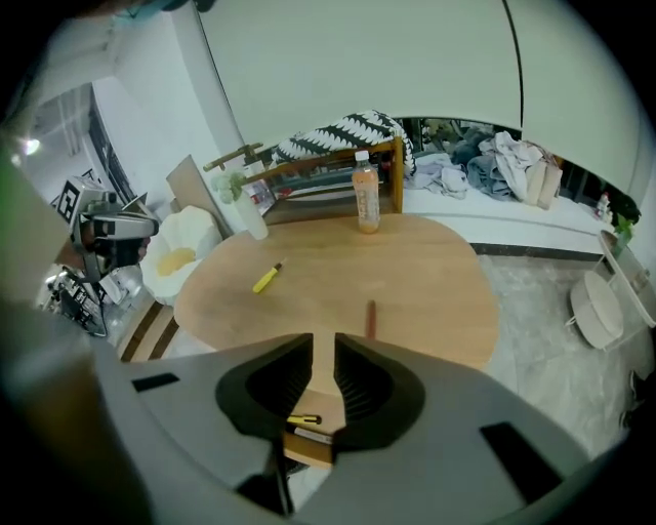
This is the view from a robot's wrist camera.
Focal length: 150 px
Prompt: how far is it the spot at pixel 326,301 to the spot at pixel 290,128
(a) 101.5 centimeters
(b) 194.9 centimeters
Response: (a) 101.5 centimeters

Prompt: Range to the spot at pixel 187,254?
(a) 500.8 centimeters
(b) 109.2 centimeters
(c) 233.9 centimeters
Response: (b) 109.2 centimeters

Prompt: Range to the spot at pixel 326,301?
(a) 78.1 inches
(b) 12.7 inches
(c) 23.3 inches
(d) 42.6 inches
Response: (b) 12.7 inches

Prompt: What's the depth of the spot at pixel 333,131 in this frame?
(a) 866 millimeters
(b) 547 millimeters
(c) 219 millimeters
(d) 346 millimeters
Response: (d) 346 millimeters

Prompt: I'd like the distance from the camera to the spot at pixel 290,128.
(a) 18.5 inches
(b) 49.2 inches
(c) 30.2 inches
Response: (c) 30.2 inches

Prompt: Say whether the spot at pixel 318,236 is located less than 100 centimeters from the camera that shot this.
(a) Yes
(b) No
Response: (a) Yes

